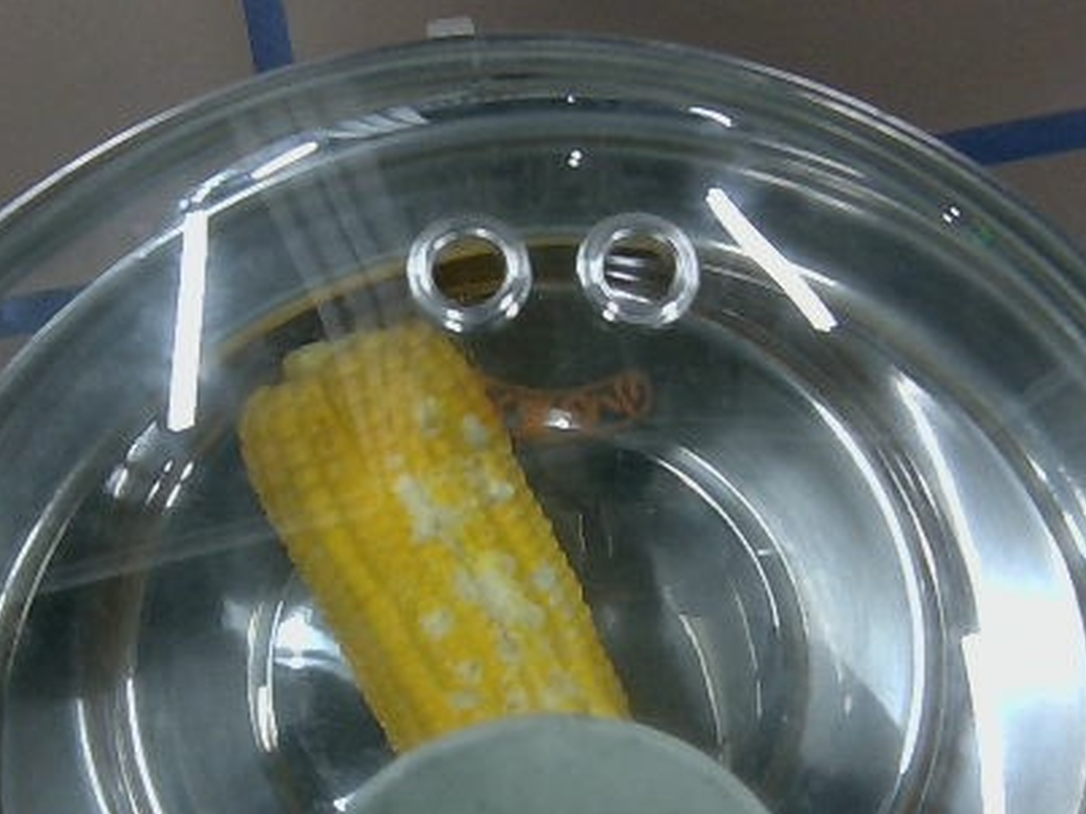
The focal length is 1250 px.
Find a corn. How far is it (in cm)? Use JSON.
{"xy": [384, 467], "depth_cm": 23.7}
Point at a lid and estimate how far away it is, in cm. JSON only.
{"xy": [467, 381], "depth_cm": 24.0}
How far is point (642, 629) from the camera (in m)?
0.287
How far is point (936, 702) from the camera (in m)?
0.254
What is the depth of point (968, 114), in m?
0.318
